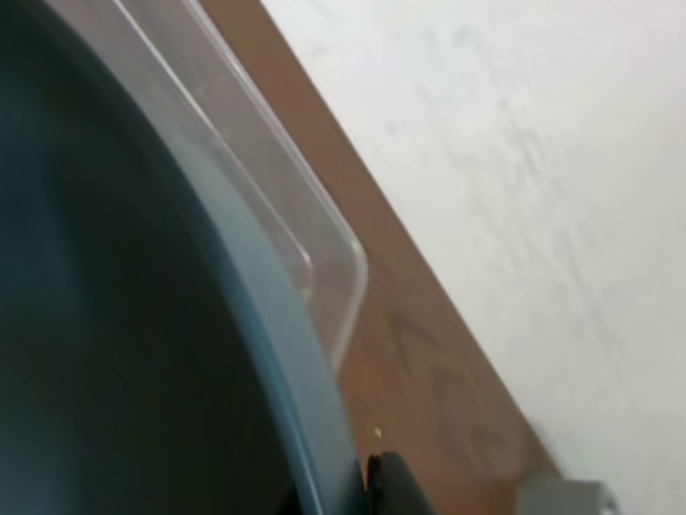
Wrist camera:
(1) I'm checking: pixel <52, 138> further than 2 inches from the camera?
a: Yes
b: No
Solution: a: Yes
(2) From where this photo was taken, how far away is pixel <521, 426>?
a: 31.3 inches
b: 19.7 inches
Solution: a: 31.3 inches
(3) camera to pixel <558, 173> distance pls
a: 38.7 inches
b: 21.0 inches
c: 11.3 inches
Solution: b: 21.0 inches
(4) For pixel <421, 220> and pixel <84, 222>, whose distance to the camera is larger?
a: pixel <421, 220>
b: pixel <84, 222>
Solution: a: pixel <421, 220>
(5) What depth does the camera see pixel <64, 242> at?
a: 3.2 inches
b: 7.7 inches
c: 5.0 inches
d: 2.1 inches
Solution: c: 5.0 inches
(6) How far back from the lens is pixel <469, 203>?
a: 22.9 inches
b: 33.4 inches
c: 48.8 inches
Solution: a: 22.9 inches
